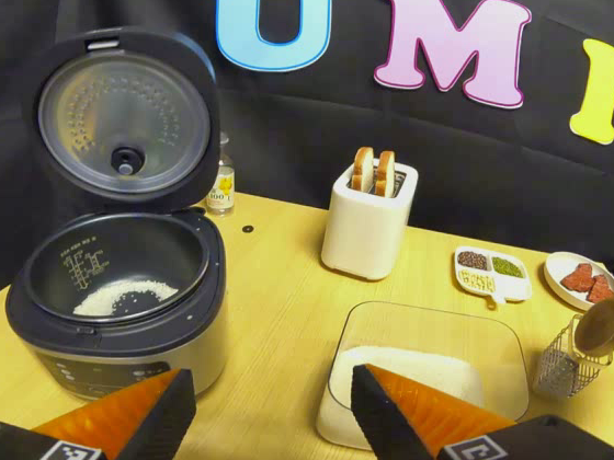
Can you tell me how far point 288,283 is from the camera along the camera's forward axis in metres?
0.548

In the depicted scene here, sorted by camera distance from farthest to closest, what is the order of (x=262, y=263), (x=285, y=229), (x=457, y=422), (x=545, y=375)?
1. (x=285, y=229)
2. (x=262, y=263)
3. (x=545, y=375)
4. (x=457, y=422)

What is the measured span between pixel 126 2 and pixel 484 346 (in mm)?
1134

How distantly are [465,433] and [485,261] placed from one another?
60.3cm

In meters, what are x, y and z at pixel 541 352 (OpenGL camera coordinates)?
(0.353, -0.207, -0.407)

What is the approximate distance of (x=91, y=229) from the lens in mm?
377

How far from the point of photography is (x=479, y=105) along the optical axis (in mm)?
634

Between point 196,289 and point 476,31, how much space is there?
0.734m

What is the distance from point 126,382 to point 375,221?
0.397m

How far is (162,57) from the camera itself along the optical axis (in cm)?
26.1

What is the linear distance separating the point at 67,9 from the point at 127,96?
0.818 m

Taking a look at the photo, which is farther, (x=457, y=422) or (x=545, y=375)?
(x=545, y=375)

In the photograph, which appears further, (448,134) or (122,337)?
(448,134)

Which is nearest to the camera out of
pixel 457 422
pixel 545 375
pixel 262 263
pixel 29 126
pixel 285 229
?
pixel 457 422

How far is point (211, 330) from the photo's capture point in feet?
0.945

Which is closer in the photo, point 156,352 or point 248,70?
point 156,352

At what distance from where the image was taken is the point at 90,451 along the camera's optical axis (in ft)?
0.206

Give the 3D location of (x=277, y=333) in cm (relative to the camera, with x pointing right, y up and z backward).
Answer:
(-3.6, -15.6, -44.6)

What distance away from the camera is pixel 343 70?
2.197 ft

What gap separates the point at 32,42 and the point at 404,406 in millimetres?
1122

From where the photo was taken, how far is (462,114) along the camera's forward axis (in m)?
0.654

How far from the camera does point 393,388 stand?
0.405 feet

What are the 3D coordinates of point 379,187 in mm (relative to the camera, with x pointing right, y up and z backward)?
(114, 73, -533)
